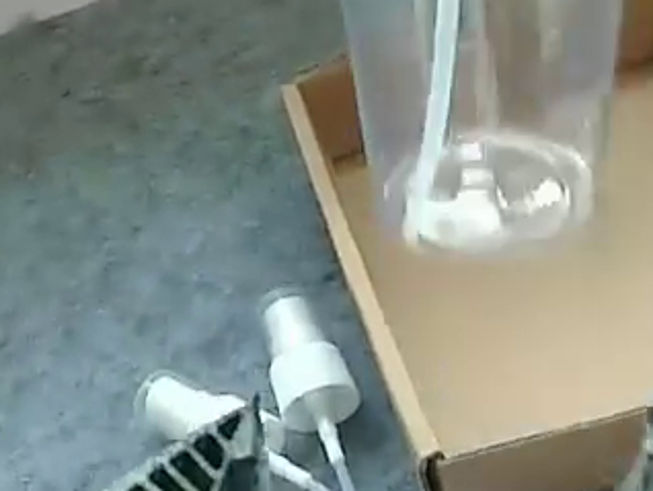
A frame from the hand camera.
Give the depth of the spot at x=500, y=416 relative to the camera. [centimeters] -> 25.3 cm.
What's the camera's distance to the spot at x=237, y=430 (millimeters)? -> Depth: 129 mm.
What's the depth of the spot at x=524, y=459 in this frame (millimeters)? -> 210 mm from the camera.
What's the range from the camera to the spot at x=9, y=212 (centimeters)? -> Depth: 35.2 cm.
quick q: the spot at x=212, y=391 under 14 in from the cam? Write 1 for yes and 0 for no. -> 1
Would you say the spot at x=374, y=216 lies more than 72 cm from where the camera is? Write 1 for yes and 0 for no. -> 0
